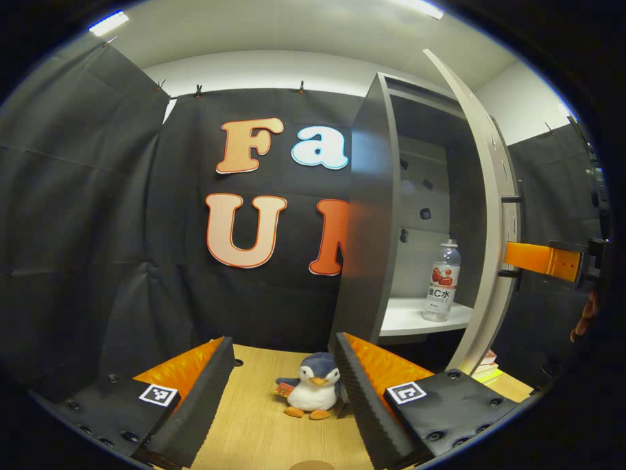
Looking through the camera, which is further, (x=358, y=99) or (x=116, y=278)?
(x=358, y=99)

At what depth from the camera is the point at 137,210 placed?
71.4 centimetres

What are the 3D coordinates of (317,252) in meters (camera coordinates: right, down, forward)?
(0.017, 0.078, 0.872)

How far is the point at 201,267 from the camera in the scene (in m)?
0.835

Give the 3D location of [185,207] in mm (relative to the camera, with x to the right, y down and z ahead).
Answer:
(-558, -142, 843)

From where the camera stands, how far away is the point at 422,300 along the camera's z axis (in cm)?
67.2

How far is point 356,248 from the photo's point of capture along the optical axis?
1.892 ft

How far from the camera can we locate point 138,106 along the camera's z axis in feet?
1.937

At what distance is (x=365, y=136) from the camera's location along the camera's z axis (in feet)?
1.817

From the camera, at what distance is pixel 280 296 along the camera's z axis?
857mm

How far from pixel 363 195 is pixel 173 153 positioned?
875mm

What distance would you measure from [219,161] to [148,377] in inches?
38.71

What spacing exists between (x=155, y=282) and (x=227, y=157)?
713 millimetres

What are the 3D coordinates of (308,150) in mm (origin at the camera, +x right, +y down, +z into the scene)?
(-9, -427, 916)

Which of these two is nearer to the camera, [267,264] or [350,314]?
[350,314]

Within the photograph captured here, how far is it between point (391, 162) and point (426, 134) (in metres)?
0.477

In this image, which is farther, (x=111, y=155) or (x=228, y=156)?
(x=228, y=156)

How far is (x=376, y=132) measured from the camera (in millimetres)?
463

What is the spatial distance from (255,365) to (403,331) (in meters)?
0.554

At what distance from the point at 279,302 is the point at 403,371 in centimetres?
82.3

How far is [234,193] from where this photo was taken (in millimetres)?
869
